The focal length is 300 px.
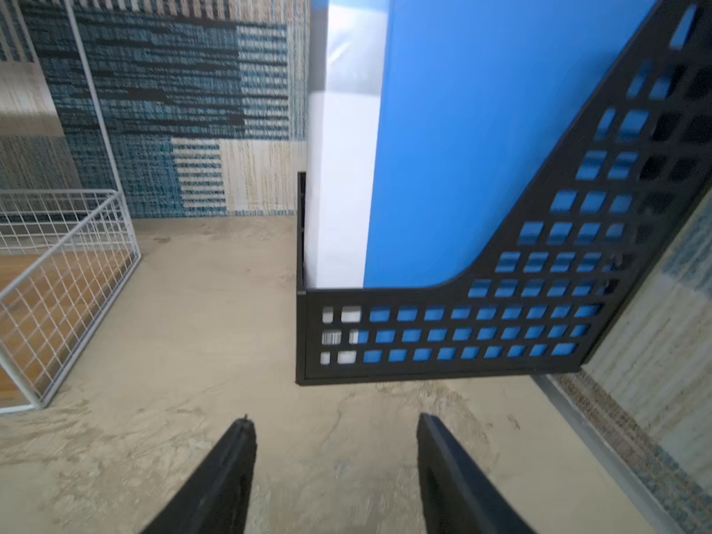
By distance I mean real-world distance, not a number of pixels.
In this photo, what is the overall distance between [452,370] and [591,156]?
0.175m

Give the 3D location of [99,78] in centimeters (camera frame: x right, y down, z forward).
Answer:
(-35.5, -24.3, 38.6)

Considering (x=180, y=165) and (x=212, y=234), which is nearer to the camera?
(x=212, y=234)

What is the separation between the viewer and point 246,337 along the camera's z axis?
0.280 metres

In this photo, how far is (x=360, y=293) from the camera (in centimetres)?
21.0

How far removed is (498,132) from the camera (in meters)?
0.212

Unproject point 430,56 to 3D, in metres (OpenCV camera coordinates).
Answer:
(0.045, -0.122, 0.189)

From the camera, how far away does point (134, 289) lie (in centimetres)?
31.2

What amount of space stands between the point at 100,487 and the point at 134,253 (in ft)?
0.835

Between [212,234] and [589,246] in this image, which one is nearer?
[589,246]

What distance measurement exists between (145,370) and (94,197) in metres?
0.371

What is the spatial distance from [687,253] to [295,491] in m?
0.305

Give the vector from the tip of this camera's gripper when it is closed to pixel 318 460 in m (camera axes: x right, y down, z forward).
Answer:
(-0.019, 0.072, 0.106)

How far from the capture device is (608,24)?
0.203m

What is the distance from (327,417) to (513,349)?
16.8 cm

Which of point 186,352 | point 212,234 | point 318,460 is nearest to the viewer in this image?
point 318,460

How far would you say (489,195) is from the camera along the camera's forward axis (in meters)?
0.225

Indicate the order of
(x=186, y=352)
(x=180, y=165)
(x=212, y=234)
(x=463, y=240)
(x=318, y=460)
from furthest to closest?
1. (x=180, y=165)
2. (x=212, y=234)
3. (x=186, y=352)
4. (x=463, y=240)
5. (x=318, y=460)

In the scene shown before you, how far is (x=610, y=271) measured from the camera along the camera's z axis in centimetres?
23.9

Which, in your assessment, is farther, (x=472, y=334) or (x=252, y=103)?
(x=252, y=103)

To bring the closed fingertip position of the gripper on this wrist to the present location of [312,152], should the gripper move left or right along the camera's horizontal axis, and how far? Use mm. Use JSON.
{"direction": "left", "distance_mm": 24}

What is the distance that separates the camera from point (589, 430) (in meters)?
0.254

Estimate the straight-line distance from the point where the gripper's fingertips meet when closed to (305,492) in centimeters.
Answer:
12.3

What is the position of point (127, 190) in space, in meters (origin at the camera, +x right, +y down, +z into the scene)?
(-0.372, -0.116, 0.459)

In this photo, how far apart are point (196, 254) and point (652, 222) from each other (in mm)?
445

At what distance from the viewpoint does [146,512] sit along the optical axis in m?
0.165

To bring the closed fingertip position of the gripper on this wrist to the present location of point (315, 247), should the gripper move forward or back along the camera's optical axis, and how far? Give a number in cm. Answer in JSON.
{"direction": "forward", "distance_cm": 12.1}
